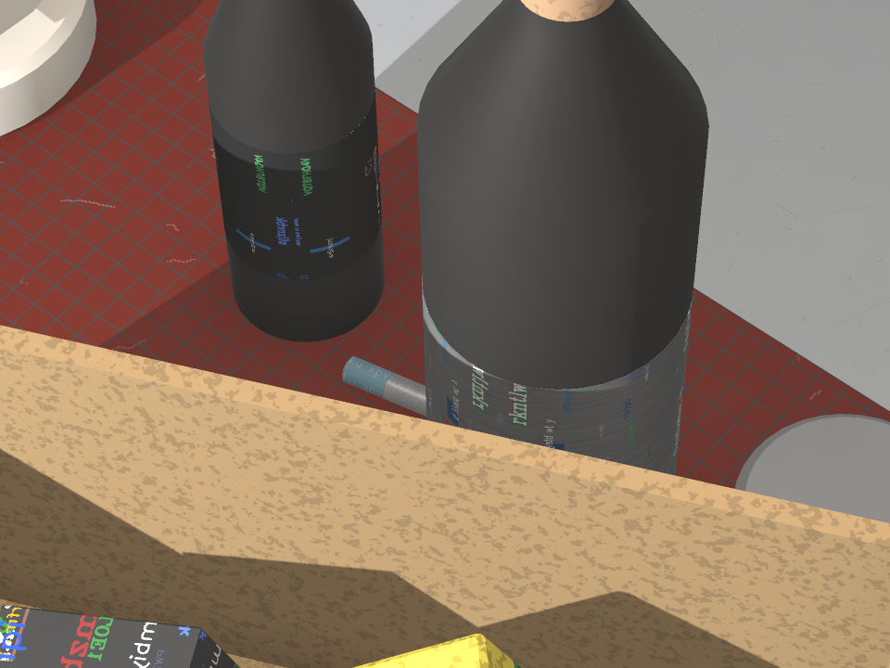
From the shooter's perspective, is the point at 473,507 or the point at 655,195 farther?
the point at 473,507

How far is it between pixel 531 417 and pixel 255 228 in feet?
0.589

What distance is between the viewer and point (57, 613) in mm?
903

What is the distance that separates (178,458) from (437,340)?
0.091m

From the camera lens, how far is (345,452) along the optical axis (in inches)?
34.52

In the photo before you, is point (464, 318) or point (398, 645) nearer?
point (464, 318)

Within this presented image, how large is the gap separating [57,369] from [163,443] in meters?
0.044

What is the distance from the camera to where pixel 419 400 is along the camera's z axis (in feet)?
3.487

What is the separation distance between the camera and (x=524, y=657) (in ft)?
3.121

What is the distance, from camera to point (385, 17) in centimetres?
207.0

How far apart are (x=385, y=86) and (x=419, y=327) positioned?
953 mm

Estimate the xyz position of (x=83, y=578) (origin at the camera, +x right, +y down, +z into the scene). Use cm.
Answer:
(-12.7, 8.6, 99.2)

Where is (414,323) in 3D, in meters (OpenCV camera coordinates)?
(-0.012, -0.004, 1.095)

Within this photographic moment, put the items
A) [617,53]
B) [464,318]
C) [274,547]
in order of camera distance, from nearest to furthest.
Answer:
[617,53] < [464,318] < [274,547]

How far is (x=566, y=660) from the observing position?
0.945m

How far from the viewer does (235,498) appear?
3.013 feet

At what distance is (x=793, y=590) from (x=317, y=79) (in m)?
0.248

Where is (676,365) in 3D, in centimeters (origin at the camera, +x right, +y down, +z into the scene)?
(7.5, 1.0, 91.7)

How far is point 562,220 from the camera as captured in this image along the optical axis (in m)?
0.823

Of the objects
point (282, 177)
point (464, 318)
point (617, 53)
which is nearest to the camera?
point (617, 53)

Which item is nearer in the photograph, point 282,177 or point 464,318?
point 464,318

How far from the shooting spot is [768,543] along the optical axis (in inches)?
33.57

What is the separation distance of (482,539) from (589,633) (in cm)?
5.7
